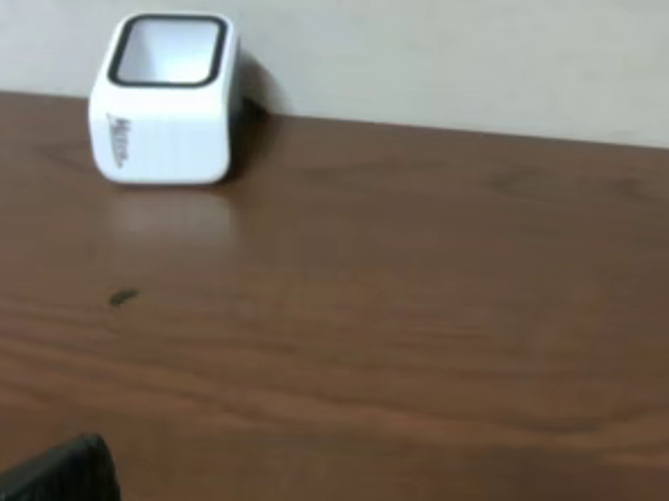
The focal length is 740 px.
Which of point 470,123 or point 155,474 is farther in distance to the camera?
point 470,123

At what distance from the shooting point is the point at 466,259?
1.449ft

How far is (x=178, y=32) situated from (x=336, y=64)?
0.123m

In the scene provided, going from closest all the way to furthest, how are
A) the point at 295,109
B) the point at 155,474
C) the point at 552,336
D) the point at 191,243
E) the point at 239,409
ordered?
the point at 155,474 < the point at 239,409 < the point at 552,336 < the point at 191,243 < the point at 295,109

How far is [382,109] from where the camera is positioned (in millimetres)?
615

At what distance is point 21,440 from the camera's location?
338mm

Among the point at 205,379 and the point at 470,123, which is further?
the point at 470,123

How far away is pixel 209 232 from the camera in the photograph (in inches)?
18.81

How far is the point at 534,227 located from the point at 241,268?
0.186 metres

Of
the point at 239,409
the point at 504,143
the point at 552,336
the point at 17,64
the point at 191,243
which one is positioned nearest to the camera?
the point at 239,409

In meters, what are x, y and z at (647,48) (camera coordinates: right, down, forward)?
(0.241, -0.157, 0.532)

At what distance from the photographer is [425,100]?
23.68 inches

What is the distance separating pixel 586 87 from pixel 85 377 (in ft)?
1.354

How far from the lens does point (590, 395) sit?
0.337 metres

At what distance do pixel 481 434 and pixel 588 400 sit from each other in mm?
57

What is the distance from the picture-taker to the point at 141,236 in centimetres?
47.8

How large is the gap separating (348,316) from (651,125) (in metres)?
0.327

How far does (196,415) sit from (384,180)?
24.6 cm

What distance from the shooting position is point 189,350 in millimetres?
382

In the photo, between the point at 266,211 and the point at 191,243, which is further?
the point at 266,211

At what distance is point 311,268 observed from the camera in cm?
44.1

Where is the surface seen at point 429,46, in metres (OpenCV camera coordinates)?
(0.077, -0.162, 0.576)

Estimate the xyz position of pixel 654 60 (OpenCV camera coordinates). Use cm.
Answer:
(24.8, -14.9, 53.5)
